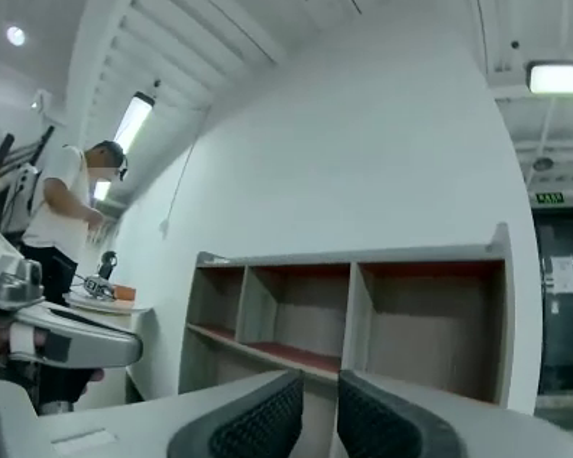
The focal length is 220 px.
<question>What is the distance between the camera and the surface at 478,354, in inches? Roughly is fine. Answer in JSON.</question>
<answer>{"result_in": 11}</answer>
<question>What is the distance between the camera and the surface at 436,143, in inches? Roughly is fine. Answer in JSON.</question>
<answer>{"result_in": 19}</answer>
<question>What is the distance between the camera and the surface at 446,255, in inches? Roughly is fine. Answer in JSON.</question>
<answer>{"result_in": 11}</answer>
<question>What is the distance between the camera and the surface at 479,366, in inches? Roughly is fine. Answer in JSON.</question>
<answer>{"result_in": 10}</answer>
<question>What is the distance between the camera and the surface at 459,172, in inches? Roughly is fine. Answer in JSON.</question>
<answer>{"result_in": 17}</answer>
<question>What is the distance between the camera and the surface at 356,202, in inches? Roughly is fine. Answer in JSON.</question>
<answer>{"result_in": 23}</answer>
